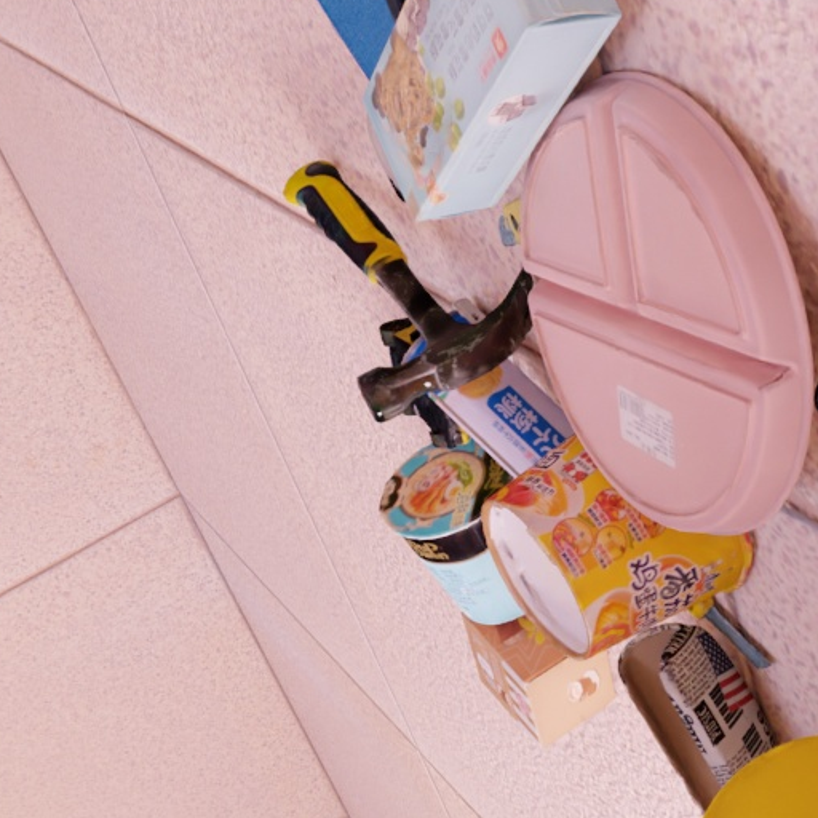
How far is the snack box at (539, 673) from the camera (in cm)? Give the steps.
Endpoints: (480, 680), (614, 681)
Actual size: about 10.8 cm
Apparent size = sqrt((614 - 480)^2 + (681 - 680)^2) = 134 px
Focal length: about 1470 px
Distance from the camera = focal length * actual size / apparent size = 1470 * 10.8 / 134 = 118.5 cm
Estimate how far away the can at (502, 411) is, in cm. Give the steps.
Endpoints: (432, 397), (572, 434)
Actual size: about 9.3 cm
Apparent size = sqrt((572 - 432)^2 + (434 - 397)^2) = 145 px
Distance from the camera = focal length * actual size / apparent size = 1470 * 9.3 / 145 = 94.3 cm
